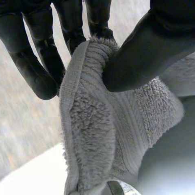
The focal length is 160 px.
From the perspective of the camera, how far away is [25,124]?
56.9cm

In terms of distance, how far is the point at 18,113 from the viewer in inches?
22.02

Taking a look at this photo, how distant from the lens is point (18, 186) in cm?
47.3

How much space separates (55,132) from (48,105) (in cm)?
10.5

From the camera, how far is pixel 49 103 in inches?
23.14

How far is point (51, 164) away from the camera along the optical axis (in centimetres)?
50.0

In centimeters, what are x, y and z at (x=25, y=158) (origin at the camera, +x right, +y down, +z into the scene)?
(-26.8, 22.8, 57.9)

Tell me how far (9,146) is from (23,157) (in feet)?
0.219

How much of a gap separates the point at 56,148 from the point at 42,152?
59 millimetres

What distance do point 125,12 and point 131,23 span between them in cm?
5.0

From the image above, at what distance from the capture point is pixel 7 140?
21.89 inches

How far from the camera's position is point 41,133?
23.17 inches

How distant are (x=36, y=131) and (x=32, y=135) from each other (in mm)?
21

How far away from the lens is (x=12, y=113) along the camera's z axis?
554 millimetres

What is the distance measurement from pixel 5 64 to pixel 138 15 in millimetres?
547

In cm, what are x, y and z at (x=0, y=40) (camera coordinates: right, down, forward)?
(-32.9, -19.2, 52.5)

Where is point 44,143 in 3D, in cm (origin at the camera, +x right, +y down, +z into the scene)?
(-19.9, 17.6, 59.4)

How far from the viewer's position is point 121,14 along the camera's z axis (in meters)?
0.639
